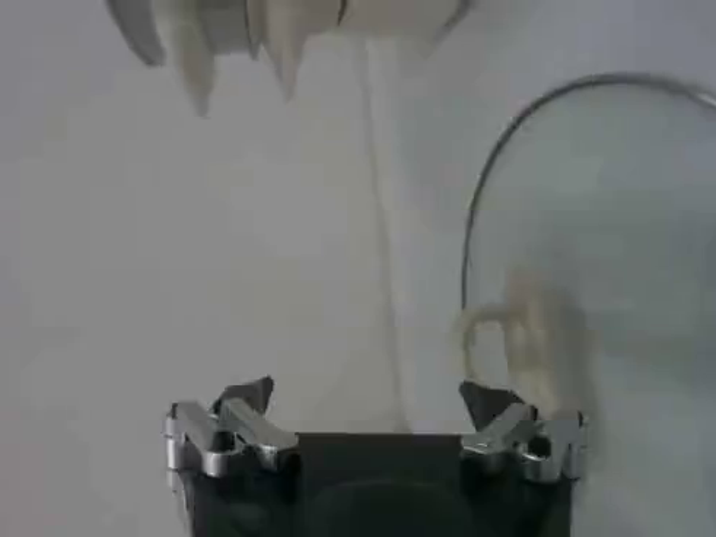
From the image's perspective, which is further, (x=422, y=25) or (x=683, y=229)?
(x=422, y=25)

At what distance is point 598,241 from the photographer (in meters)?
0.234

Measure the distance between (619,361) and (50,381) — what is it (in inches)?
25.00

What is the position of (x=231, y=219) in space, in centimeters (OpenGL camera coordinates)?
(-16.4, 6.3, -61.5)

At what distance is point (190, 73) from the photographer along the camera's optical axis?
0.267 m

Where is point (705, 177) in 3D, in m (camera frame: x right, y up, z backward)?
(0.125, 0.033, -0.176)

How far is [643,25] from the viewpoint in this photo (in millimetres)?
190

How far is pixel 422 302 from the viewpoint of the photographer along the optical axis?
52.4 cm

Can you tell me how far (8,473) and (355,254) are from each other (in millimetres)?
524

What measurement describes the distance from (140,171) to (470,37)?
0.440 meters

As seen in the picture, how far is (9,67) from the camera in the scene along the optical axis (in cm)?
55.3

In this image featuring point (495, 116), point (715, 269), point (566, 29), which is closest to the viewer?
point (715, 269)

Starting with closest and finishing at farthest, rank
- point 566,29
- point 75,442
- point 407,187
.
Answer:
point 566,29 → point 407,187 → point 75,442

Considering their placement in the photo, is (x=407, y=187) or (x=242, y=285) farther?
(x=242, y=285)

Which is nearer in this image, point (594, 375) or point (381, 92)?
point (594, 375)

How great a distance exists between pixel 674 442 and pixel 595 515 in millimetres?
91

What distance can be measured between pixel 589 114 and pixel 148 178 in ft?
1.724

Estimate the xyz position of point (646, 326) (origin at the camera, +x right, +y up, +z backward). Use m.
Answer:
(0.127, -0.025, -0.214)

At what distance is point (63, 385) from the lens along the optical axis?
59.6 centimetres

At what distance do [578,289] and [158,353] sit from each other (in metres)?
0.526

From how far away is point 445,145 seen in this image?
0.395 meters

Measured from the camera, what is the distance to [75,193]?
0.580 m

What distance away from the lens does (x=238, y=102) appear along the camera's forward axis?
60.7cm
